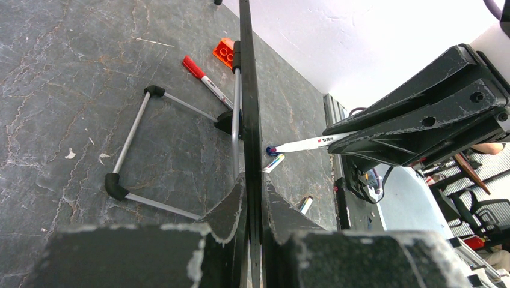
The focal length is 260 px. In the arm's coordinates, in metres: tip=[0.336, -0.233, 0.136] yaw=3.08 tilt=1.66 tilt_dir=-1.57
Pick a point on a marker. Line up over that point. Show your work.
Marker: pixel (193, 69)
Spot straight below the gripper: (167, 254)
Offset right in the picture ≈ -0.032 m (measured parallel to the ground, though from here the point appears right of the landing spot)
Offset up in the picture ≈ 0.273 m
Picture right, in the arm's axes = (cos(yaw), sin(yaw)) = (cos(3.08), sin(3.08)) = (-0.998, 0.062)
Picture up, in the arm's axes = (-sin(yaw), cos(yaw)) = (-0.062, -0.998)
Move = offset right · picture right + offset up · picture up = -0.032 · (-0.998, 0.062) + 0.273 · (-0.062, -0.998) = (0.015, -0.274) m
Target = tip + move = (0.336, -0.233) + (0.015, -0.274) = (0.351, -0.507) m
Length of the move = √(0.015² + (-0.274)²) = 0.274 m
Already lined up (within 0.02 m)? 0.274 ≥ 0.02, so no
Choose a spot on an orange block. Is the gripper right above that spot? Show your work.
Orange block: pixel (224, 50)
Spot straight below the gripper: (167, 254)
Offset right in the picture ≈ 0.006 m
Offset up in the picture ≈ 0.372 m
Picture right, in the arm's axes = (cos(yaw), sin(yaw)) = (cos(3.08), sin(3.08)) = (-0.998, 0.062)
Picture up, in the arm's axes = (-sin(yaw), cos(yaw)) = (-0.062, -0.998)
Move = offset right · picture right + offset up · picture up = 0.006 · (-0.998, 0.062) + 0.372 · (-0.062, -0.998) = (-0.029, -0.371) m
Target = tip + move = (0.336, -0.233) + (-0.029, -0.371) = (0.307, -0.604) m
Length of the move = √((-0.029)² + (-0.371)²) = 0.372 m
Lined up (within 0.02 m)? 0.372 ≥ 0.02, so no
